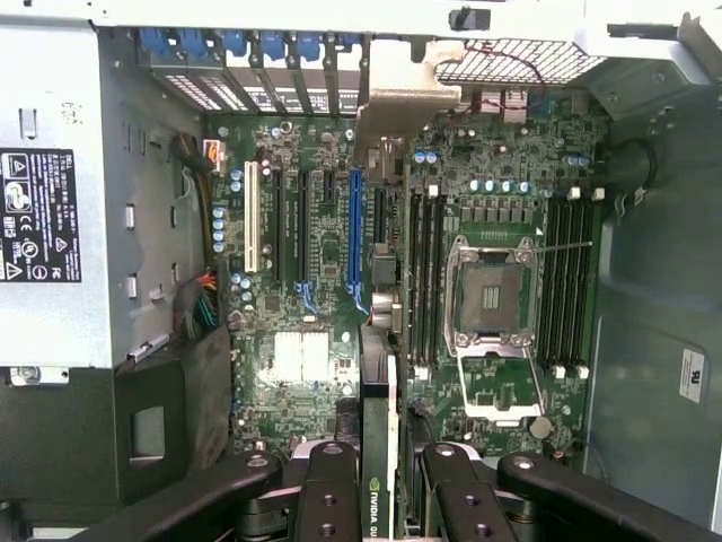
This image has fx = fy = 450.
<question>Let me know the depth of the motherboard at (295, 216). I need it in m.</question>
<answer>0.361 m</answer>
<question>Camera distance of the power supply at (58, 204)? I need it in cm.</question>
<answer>21.3 cm</answer>
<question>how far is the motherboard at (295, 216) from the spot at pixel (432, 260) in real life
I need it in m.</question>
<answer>0.118 m</answer>
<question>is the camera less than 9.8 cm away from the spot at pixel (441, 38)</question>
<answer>no</answer>
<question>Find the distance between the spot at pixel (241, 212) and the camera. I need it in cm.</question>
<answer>35.8 cm</answer>
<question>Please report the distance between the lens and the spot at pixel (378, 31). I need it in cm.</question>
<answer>20.4 cm</answer>
